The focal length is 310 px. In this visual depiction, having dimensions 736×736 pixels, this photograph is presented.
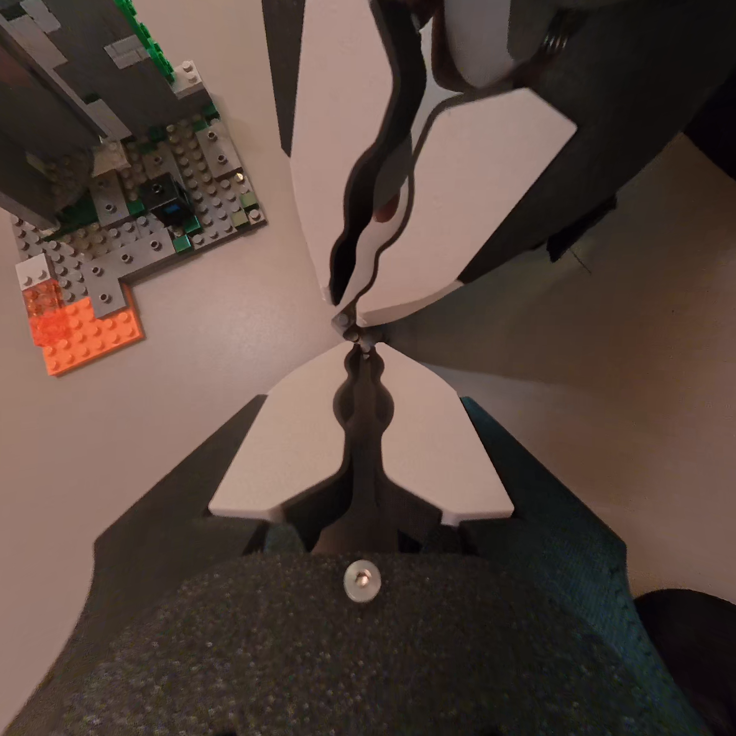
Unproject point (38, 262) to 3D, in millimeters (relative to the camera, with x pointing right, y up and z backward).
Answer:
(-172, 55, -161)

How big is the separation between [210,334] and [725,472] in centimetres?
24.0

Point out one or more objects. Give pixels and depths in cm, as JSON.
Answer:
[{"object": "pale table", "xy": [597, 398], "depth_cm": 14.0}, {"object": "orange corner plate", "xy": [95, 338], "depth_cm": 15.5}]

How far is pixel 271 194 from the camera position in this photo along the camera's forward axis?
16.8cm

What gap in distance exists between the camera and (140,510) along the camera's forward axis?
0.06 metres

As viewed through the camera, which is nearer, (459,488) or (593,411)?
(459,488)

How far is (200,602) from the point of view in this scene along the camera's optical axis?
4.6cm

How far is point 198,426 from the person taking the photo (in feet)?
0.49

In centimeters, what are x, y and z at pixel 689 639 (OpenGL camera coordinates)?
(11.3, -9.5, -10.8)

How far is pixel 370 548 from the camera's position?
134mm

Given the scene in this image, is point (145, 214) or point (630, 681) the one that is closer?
point (630, 681)

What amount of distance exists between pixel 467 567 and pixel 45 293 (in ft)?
0.74

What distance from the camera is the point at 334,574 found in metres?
0.05

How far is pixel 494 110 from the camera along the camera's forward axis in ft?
0.21

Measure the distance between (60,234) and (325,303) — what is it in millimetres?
149

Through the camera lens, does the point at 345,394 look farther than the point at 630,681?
Yes

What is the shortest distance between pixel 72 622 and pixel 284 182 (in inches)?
9.10

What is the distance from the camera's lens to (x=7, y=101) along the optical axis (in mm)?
140
